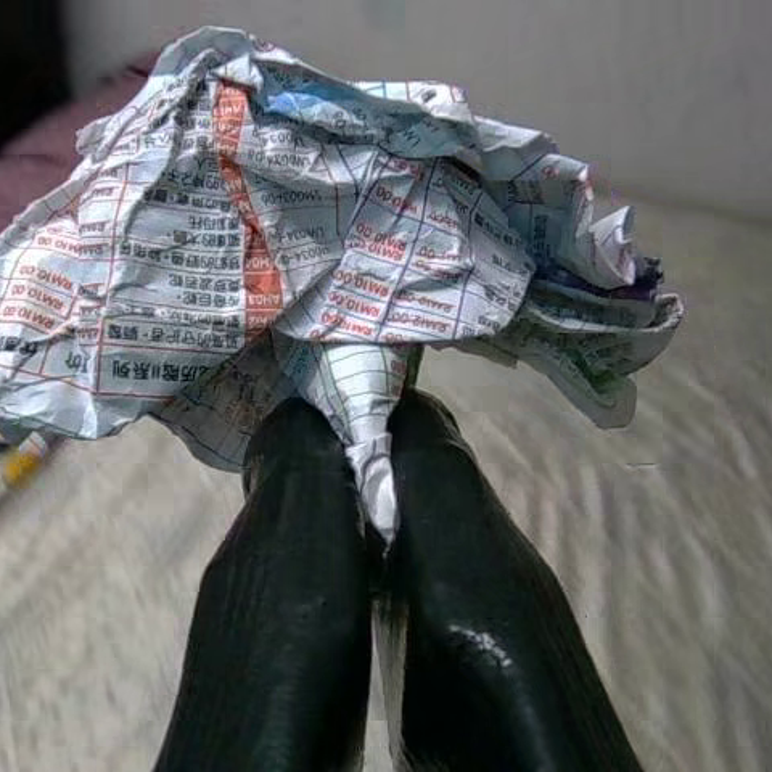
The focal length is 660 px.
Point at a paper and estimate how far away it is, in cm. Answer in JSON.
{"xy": [258, 237], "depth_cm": 9.9}
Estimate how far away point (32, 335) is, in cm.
9.4
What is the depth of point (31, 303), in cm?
9.7
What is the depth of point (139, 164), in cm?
10.1
